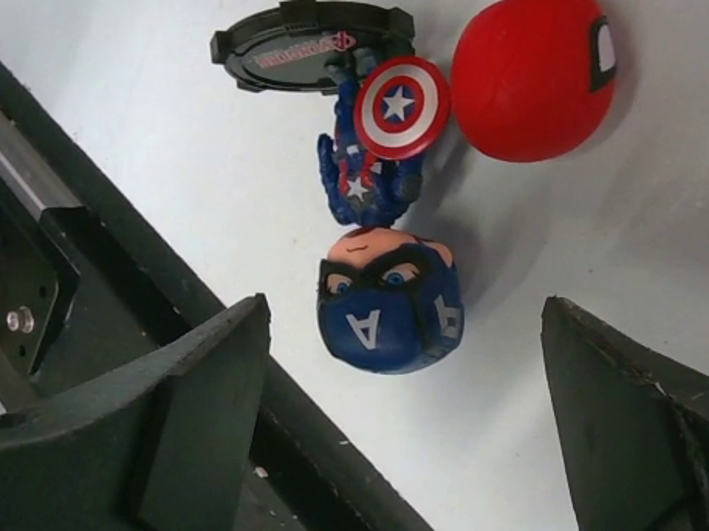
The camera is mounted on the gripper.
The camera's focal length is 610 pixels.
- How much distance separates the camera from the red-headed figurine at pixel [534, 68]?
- It's 5.2 in away.
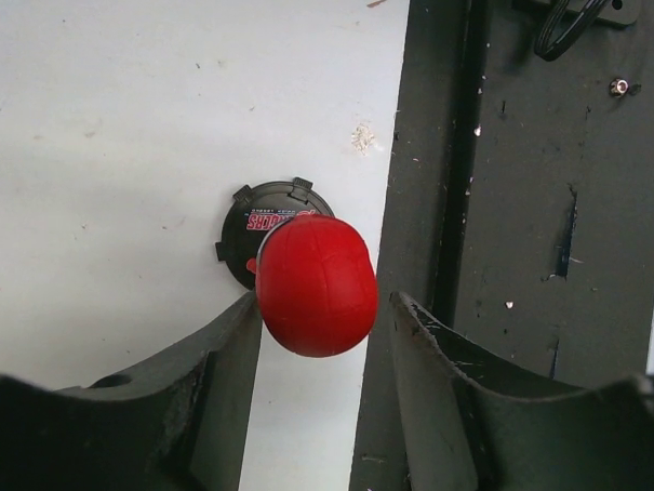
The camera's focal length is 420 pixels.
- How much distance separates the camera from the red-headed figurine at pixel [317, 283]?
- It's 4.2 in away.
